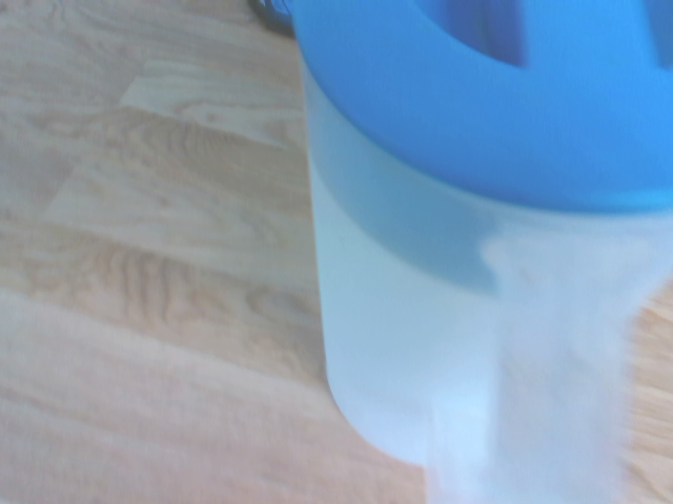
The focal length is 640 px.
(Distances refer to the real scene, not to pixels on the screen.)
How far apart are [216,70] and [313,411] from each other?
246 mm

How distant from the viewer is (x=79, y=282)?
36.1cm

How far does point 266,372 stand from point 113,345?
0.084 m

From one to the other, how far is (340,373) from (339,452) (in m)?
0.053

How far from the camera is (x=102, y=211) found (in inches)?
15.13

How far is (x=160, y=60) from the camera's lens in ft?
1.462

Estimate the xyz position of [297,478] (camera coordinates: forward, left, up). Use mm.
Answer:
(312, 20, -113)

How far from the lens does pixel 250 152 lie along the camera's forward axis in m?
0.408

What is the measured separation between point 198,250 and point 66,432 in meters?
0.117

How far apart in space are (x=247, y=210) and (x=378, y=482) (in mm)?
173

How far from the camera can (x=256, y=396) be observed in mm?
331

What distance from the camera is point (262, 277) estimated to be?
14.36 inches

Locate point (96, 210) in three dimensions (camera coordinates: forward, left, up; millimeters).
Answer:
(385, 145, 21)

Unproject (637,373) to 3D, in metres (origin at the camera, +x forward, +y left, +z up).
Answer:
(0.347, -0.162, -0.069)

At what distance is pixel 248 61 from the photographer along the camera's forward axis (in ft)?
1.465

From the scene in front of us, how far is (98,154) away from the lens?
15.94 inches

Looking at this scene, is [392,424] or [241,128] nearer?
[392,424]

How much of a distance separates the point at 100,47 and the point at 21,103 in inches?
2.64

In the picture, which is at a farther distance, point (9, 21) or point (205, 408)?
point (9, 21)

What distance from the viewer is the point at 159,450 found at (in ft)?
1.040
